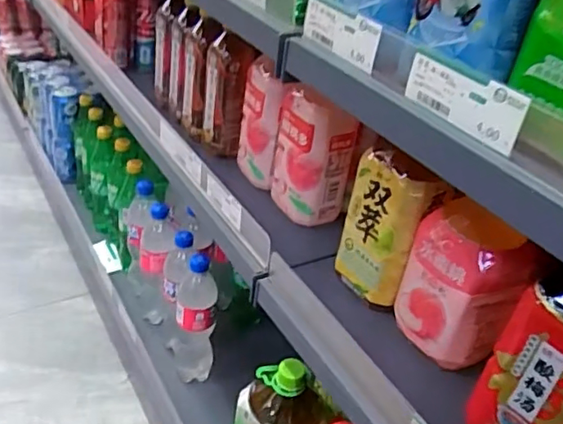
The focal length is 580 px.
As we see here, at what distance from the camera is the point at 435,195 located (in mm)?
550

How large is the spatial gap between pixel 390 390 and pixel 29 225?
1.232 meters

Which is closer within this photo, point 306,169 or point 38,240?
point 306,169

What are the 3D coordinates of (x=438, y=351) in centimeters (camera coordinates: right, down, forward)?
(15.2, 13.5, 56.0)

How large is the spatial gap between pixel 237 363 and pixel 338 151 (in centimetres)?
49.4

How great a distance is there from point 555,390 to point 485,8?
0.276 m

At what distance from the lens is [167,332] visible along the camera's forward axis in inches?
41.55

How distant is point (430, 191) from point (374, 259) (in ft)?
0.311

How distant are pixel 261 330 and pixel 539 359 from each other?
2.325 feet

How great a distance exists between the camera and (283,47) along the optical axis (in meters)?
0.510

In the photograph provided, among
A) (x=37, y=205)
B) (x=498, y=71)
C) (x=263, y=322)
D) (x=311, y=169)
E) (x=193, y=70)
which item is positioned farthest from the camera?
(x=37, y=205)

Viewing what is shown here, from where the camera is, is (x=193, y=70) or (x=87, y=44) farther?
(x=87, y=44)

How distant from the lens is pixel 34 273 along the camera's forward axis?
54.82 inches

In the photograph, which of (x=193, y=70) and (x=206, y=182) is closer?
(x=206, y=182)

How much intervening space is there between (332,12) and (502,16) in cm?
15.2

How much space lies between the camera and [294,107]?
0.686 metres

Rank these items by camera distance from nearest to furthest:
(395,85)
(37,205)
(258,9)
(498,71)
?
(498,71)
(395,85)
(258,9)
(37,205)

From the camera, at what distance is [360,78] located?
43.6 cm

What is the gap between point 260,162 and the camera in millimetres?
779

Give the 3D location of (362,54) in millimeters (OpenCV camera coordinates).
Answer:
(62, -120, 438)

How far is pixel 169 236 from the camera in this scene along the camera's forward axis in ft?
3.348

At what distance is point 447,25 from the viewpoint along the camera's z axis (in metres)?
0.373

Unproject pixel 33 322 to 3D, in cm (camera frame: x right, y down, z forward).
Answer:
(-52.5, 23.5, 123.4)
